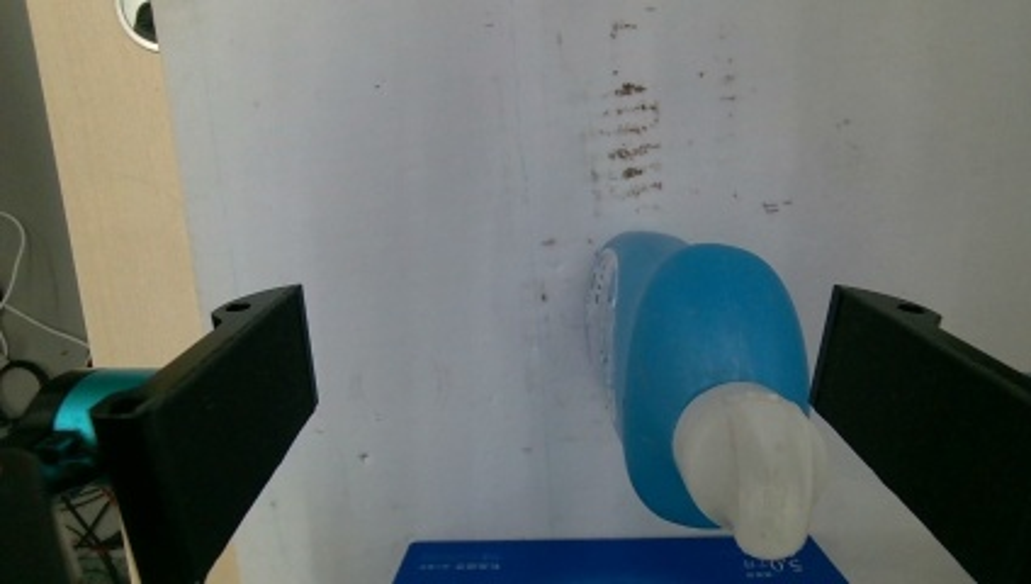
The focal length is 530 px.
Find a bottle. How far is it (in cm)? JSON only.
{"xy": [696, 346], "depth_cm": 13.8}
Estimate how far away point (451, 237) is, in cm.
30.4
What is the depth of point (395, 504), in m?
0.329
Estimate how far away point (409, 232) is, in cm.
30.5
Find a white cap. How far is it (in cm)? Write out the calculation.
Location: (750, 451)
Edge pixels: (706, 514), (804, 416)
Size in the image = √((804 - 706)² + (514 - 416)²) = 139 px
Actual size ≈ 3.1 cm
Depth = focal length · actual size / size in the image = 530 · 3.1 / 139 = 11.8 cm
